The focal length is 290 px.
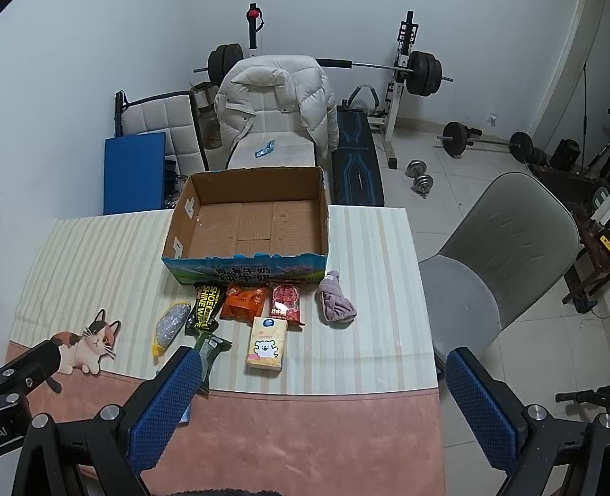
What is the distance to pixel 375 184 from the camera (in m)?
1.62

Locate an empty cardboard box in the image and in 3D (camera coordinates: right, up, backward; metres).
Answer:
(174, 233), at (-0.281, 0.034, -0.583)

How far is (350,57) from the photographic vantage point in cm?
174.8

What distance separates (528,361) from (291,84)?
1833mm

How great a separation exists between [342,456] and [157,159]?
118.9cm

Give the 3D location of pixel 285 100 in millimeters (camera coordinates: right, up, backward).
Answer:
(-106, 721, -1300)

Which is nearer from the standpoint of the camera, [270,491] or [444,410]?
[270,491]

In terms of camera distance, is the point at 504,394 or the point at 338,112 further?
the point at 338,112

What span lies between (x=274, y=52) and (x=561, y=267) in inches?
81.54

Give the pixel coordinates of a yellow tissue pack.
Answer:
(268,344)

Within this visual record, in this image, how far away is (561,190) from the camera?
175.8 cm

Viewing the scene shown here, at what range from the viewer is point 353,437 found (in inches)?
16.67

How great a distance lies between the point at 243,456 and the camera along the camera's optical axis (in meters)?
0.40

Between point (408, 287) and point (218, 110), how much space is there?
1272 mm

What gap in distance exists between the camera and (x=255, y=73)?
46.64 inches

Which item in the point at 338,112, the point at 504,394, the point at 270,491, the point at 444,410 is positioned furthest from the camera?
the point at 338,112

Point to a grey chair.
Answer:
(505, 246)

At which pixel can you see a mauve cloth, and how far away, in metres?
(335, 305), 0.535 metres

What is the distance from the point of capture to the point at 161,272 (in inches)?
24.66

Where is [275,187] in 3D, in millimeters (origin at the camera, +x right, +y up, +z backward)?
(-73, 147, -696)

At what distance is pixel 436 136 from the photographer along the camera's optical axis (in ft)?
7.16
